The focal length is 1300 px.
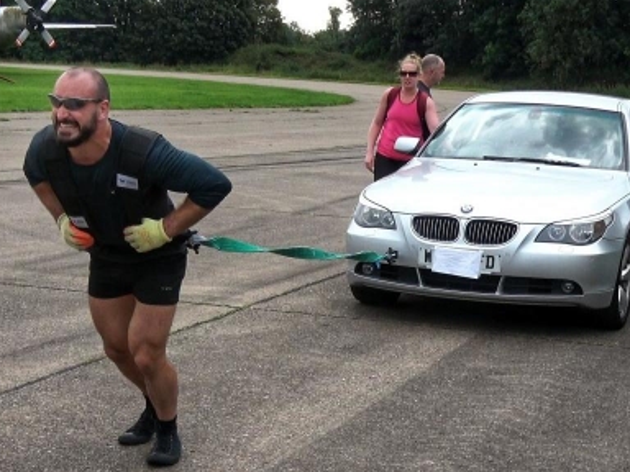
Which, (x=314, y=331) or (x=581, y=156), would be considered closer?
(x=314, y=331)

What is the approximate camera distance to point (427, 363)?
7380 millimetres

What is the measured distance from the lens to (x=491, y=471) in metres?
5.41

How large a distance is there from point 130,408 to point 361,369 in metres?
1.49

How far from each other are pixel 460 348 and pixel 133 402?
231cm

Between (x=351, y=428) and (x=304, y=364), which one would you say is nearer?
(x=351, y=428)

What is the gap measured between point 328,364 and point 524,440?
1.63 metres

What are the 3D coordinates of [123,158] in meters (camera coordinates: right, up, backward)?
(-0.73, 0.30, -4.98)

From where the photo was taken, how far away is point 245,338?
25.7 feet

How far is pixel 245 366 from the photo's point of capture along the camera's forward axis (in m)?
7.12

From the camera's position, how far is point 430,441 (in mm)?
5812

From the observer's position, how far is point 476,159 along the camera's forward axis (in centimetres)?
975

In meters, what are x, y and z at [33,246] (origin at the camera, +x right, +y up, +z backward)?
(-2.39, -0.09, -11.07)

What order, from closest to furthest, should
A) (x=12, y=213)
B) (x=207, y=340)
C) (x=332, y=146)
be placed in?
(x=207, y=340)
(x=12, y=213)
(x=332, y=146)

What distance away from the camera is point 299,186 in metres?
17.1

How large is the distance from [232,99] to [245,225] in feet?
96.7

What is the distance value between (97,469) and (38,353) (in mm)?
2114

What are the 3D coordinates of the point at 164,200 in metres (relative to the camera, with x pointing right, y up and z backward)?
(-0.60, 0.14, -5.21)

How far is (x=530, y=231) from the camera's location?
8.18 m

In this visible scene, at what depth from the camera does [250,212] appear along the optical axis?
14.1 metres

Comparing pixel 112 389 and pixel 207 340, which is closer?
pixel 112 389

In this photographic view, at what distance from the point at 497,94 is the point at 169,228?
6068 mm

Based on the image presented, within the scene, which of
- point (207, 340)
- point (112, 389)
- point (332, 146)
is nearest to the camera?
point (112, 389)
